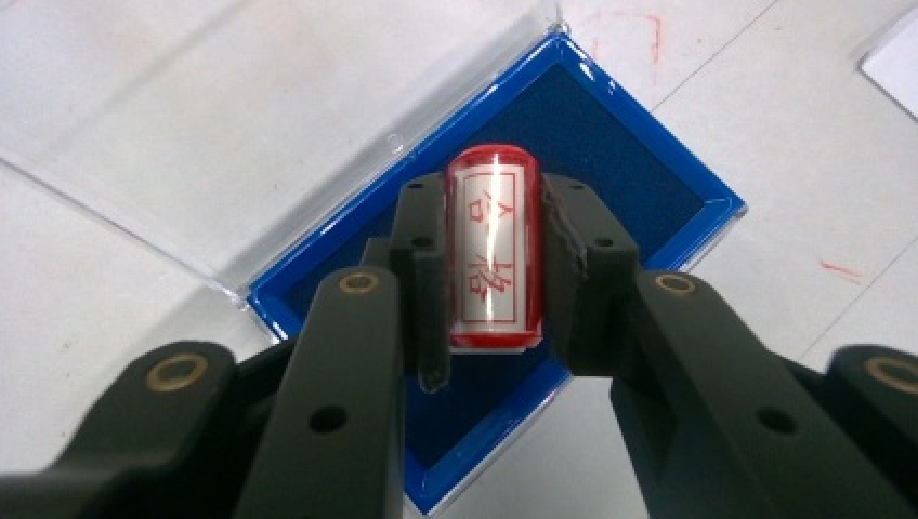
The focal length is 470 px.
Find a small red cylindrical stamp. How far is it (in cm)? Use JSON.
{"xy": [492, 174], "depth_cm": 10.8}
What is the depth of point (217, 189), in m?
0.162
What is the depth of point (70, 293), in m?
0.156
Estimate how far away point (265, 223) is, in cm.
16.0
